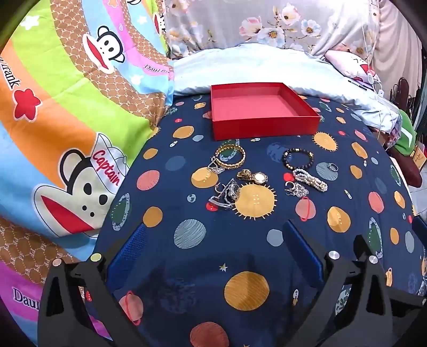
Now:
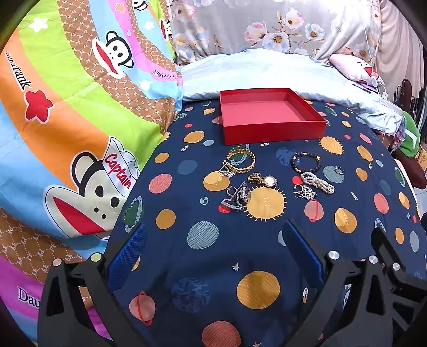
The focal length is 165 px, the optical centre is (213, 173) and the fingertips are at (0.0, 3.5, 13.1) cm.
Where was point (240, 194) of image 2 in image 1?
[228, 192]
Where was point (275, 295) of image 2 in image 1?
[264, 296]
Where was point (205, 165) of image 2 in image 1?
[193, 161]
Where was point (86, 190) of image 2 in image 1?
[74, 188]
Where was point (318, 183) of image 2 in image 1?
[310, 180]
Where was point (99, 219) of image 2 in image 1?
[88, 217]
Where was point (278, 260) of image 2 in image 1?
[268, 260]
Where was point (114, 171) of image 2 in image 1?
[102, 168]
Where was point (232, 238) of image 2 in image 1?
[219, 237]
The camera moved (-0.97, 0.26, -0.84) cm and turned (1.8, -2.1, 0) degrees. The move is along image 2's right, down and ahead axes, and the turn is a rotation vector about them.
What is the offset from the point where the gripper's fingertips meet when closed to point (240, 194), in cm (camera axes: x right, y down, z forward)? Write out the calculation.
Same point in image 1: (228, 192)
Lens distortion: small
Without the rotation = (228, 192) rotated by (-1.8, 2.1, 0) degrees = (234, 197)
Parallax in x = 234 - 240 = -6 px, too small to triangulate
Depth ≈ 24.6 cm
Right of the camera ≈ 4.1 cm
Down from the camera ≈ 3.3 cm
From the fingertips = (right, down, depth) - fingertips = (4.1, 3.3, 24.6) - (0.0, 3.5, 13.1) = (4.1, -0.2, 11.5) cm
Between the fingers? no
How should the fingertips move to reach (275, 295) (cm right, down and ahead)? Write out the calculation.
Same point in image 1: (264, 296)
Lens distortion: large, but it mostly cancels out here
Without the rotation = (264, 296) rotated by (-1.8, 2.1, 0) degrees = (272, 306)
Parallax in y = 306 - 295 = 11 px
Pixels from centre = 306 - 173 = 133 px
Depth = (focal length · move down - pixels from centre · move ahead) / parallax = (165 · 0.26 - 133 · (-0.84)) / 11 = (42.9 - (-111.72)) / 11 = 154.62 / 11 = 14.1 cm
Right of the camera ≈ 7.2 cm
Down from the camera ≈ 14.1 cm
From the fingertips = (right, down, depth) - fingertips = (7.2, 14.1, 14.1) - (0.0, 3.5, 13.1) = (7.2, 10.6, 1.0) cm
Between the fingers? no
